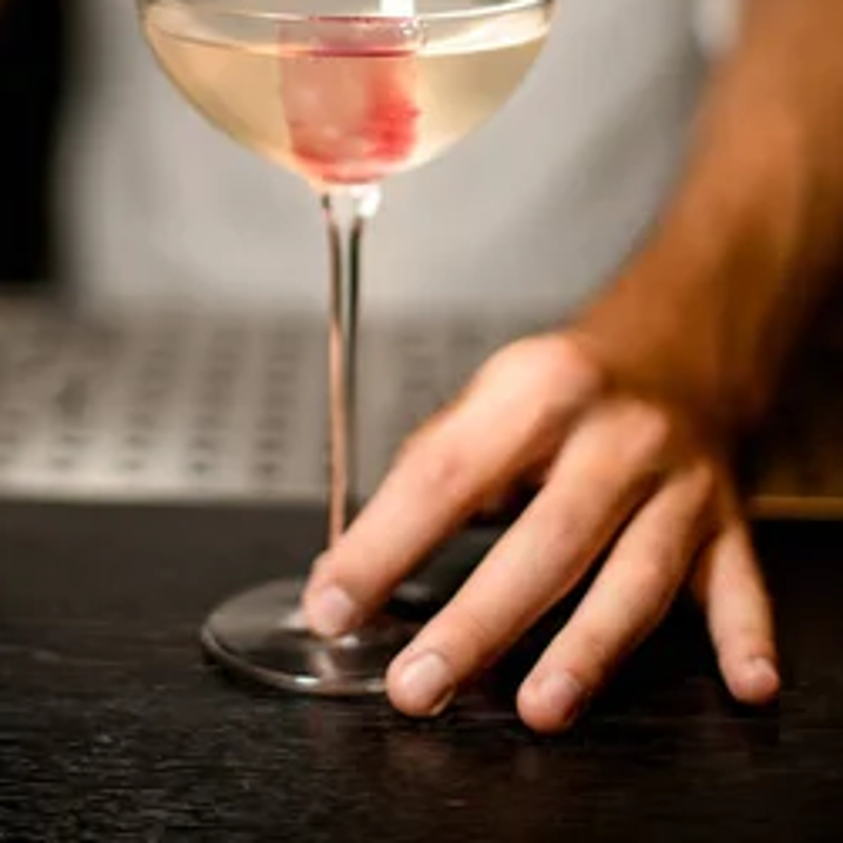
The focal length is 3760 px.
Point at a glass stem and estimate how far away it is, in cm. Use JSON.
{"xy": [344, 340], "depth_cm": 83.9}
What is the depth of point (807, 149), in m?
1.013
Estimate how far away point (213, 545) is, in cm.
89.4
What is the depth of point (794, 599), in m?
0.863
